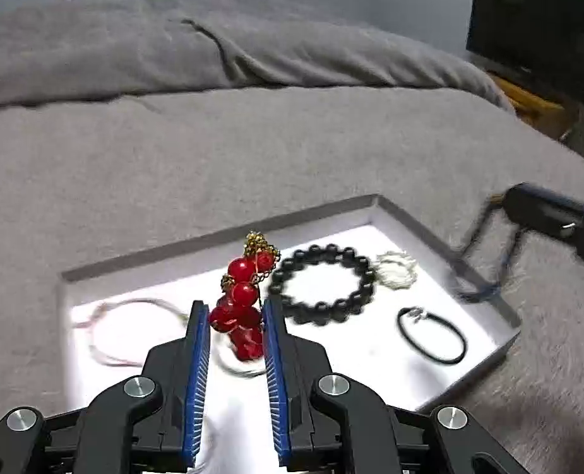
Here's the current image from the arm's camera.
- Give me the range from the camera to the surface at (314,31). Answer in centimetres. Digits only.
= 77.0
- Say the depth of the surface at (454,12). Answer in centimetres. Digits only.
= 160.0
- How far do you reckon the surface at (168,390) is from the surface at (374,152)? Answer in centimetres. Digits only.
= 49.8
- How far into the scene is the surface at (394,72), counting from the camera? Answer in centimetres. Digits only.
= 80.9
